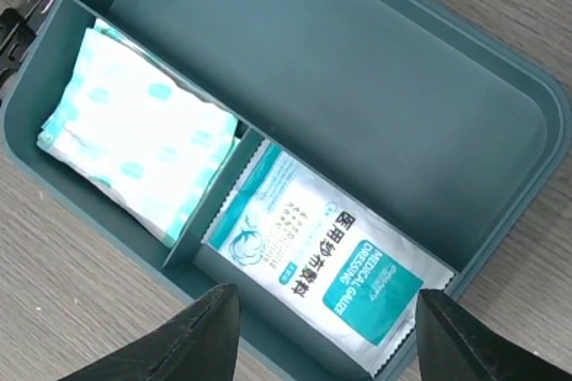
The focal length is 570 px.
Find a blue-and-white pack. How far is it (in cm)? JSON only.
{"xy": [334, 262], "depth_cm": 24.6}
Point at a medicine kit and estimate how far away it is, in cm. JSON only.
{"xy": [366, 98], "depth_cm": 24.7}
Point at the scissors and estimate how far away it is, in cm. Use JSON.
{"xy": [10, 35], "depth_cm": 28.2}
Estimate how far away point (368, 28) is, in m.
0.24
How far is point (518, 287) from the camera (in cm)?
23.8
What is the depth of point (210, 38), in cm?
26.2
